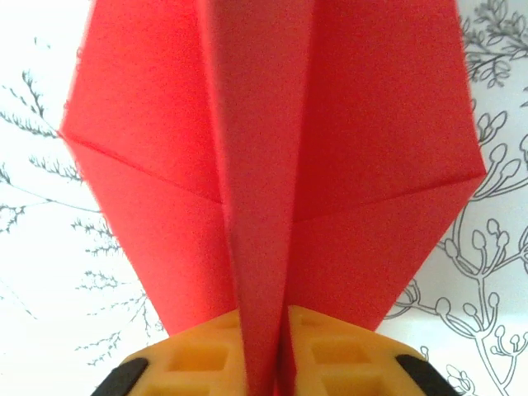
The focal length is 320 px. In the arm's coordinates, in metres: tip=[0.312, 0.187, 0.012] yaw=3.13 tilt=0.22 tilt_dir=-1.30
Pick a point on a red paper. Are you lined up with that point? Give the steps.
Red paper: at (310, 209)
Going straight down, the gripper lands at: (270, 319)
Gap right in the image ≈ 0.010 m
Gap up in the image ≈ 0.036 m
Image right, in the arm's axes = (cos(yaw), sin(yaw)) = (cos(3.13), sin(3.13)) = (-1.000, 0.012)
Image up, in the arm's axes = (-sin(yaw), cos(yaw)) = (-0.012, -1.000)
Move = gap right × image right + gap up × image up = 0.010 × (-1.000, 0.012) + 0.036 × (-0.012, -1.000) = (-0.010, -0.036) m
Target = tip + move = (0.312, 0.187) + (-0.010, -0.036) = (0.302, 0.151) m
Length of the move = √((-0.010)² + (-0.036)²) = 0.037 m
Lined up (within 0.02 m)? 0.037 ≥ 0.02, so no
